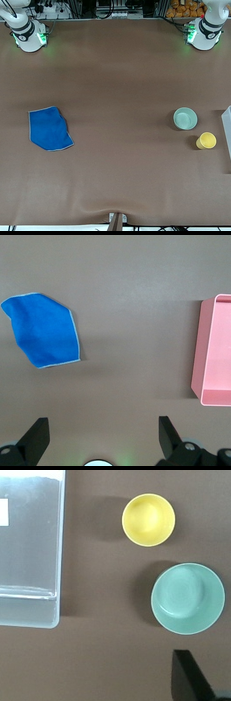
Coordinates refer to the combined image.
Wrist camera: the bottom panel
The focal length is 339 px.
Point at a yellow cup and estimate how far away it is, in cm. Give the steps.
Position in the image: (148, 519)
Edges: (121, 520), (175, 520)
Span in the image = 175 − 121 = 54 px
Physical span ≈ 8.6 cm
Distance = focal length × physical span / span in the image = 339 × 8.6 / 54 = 54.0 cm
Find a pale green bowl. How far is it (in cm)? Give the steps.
Position in the image: (187, 598)
Edges: (151, 598), (225, 598)
Span in the image = 225 − 151 = 74 px
Physical span ≈ 12.1 cm
Distance = focal length × physical span / span in the image = 339 × 12.1 / 74 = 55.4 cm
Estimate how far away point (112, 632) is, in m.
0.60
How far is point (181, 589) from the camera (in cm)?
58.8
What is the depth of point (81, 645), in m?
0.60
